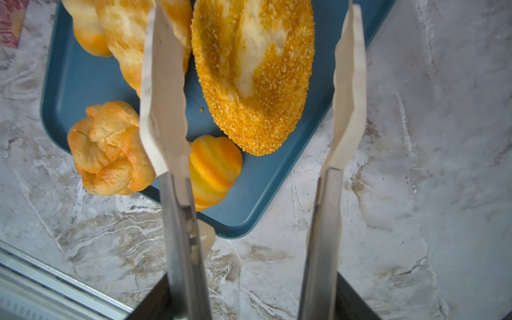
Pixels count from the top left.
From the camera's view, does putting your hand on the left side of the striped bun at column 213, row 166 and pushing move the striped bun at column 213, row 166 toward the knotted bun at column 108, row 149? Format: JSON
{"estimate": "no"}
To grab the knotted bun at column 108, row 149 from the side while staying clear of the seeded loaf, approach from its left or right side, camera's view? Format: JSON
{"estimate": "left"}
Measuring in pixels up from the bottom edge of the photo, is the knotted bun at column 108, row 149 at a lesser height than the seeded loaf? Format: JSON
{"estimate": "yes"}
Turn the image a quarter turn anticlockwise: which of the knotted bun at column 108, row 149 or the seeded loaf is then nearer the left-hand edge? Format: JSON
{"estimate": "the seeded loaf"}
